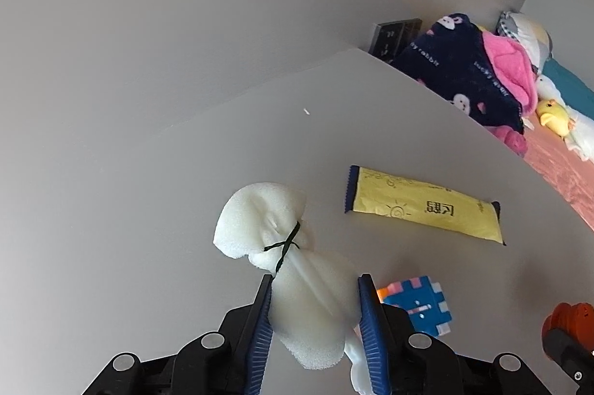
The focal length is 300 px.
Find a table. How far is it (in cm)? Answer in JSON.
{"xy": [122, 175], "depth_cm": 21.5}
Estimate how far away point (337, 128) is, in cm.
29.0
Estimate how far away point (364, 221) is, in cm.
23.5
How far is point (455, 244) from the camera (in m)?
0.239
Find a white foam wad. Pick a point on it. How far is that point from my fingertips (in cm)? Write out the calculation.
Where the fingertips would meet: at (318, 295), depth: about 13.1 cm
White foam wad: at (288, 267), depth: about 10.5 cm
Forward = object depth - fingertip depth = 10.5 - 13.1 = -2.6 cm
Right of the fingertips: about -1.0 cm
Down from the fingertips: about -1.7 cm
Straight-line distance = sqrt(forward^2 + right^2 + down^2) = sqrt((-2.6)^2 + (-1.0)^2 + (-1.7)^2) = 3.3 cm
